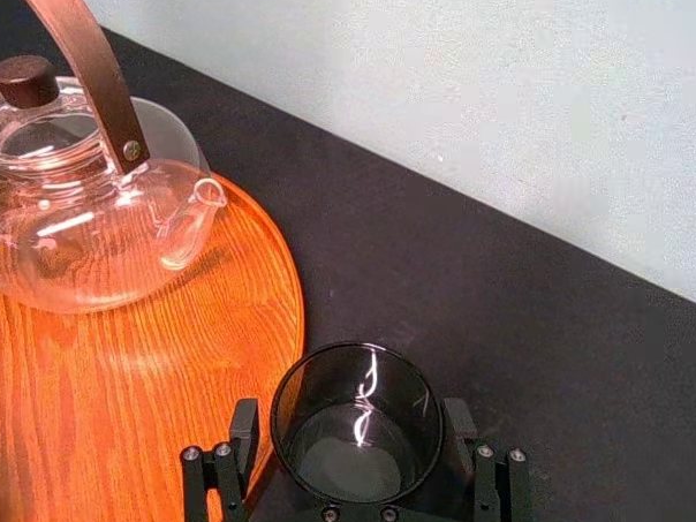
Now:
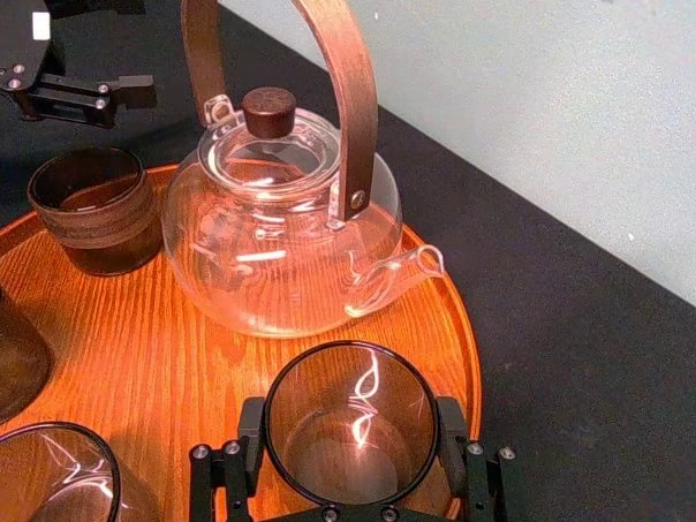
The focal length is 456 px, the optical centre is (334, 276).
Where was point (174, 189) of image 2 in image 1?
out of view
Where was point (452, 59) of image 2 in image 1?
[253, 15]
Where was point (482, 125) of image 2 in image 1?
[296, 76]
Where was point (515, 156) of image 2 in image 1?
[331, 101]
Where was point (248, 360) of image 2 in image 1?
[80, 338]
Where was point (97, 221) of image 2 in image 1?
out of view
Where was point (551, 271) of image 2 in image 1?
[373, 201]
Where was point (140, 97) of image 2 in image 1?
out of view
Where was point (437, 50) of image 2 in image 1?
[239, 8]
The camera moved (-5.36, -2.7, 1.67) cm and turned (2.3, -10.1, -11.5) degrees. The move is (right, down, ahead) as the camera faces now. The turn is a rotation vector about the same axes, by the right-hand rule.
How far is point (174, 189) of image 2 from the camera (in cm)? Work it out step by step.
Match in image 1: out of view, so can't triangulate
Estimated depth ≈ 26.2 cm
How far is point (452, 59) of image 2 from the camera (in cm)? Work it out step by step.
Match in image 1: (253, 15)
Lens distortion: small
Without the rotation = (253, 15) rotated by (-2.3, 10.1, 11.5) degrees = (385, 37)
Disparity in x = 385 − 452 = -67 px
Pixels from centre = 385 − 334 = 51 px
Depth = (focal length × move right − pixels from centre × move ahead) ÷ disparity = (456 × (-5.36) − 51 × 1.67) ÷ (-67) = (-2444.16 − 85.17) ÷ (-67) = -2529.33 ÷ (-67) = 37.8 cm
